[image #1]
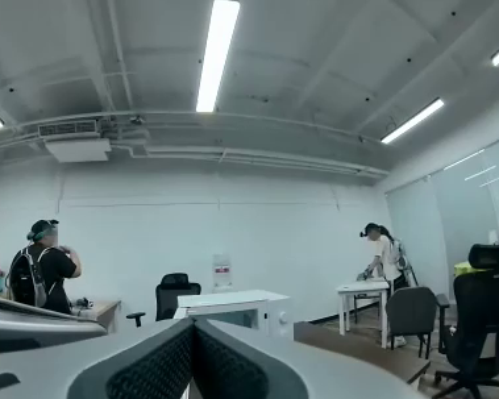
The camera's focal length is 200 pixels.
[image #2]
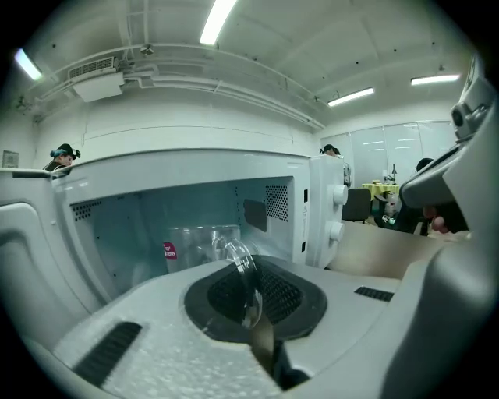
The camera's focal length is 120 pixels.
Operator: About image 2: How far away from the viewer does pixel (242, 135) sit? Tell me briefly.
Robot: Looks like 2.40 meters.
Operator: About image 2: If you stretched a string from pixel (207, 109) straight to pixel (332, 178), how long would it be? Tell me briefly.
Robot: About 2.69 meters.
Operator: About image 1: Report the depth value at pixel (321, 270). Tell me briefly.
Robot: Depth: 3.37 meters.
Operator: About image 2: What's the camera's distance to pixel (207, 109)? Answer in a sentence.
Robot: I'd estimate 1.96 meters.
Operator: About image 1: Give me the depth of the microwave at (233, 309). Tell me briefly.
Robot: About 0.68 meters from the camera.
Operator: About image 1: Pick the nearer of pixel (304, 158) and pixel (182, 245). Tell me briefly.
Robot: Pixel (182, 245).
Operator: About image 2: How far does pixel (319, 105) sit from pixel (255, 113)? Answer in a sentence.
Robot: That's roughly 2.50 meters.
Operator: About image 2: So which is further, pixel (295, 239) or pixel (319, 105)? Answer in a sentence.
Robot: Pixel (319, 105) sits farther back.
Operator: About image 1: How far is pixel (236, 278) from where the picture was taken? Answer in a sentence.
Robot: It's about 2.79 meters away.
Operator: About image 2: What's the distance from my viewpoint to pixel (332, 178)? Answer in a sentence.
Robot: That's 0.19 meters.
